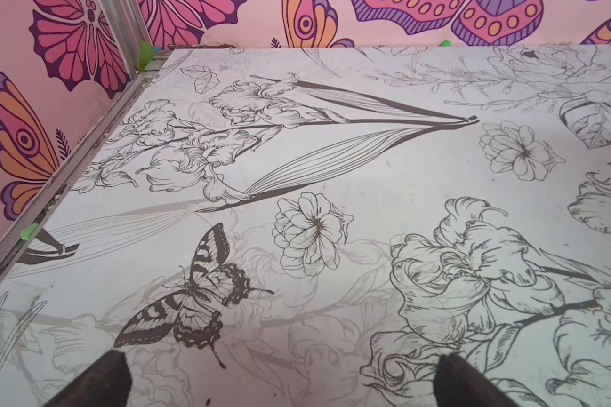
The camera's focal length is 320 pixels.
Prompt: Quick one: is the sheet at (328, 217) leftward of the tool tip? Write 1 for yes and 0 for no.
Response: 0

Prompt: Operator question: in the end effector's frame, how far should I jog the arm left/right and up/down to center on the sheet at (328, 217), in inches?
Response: Go 1.2 in right and 1.1 in down.

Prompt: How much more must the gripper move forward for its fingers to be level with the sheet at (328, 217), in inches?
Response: Still 5.0 in.

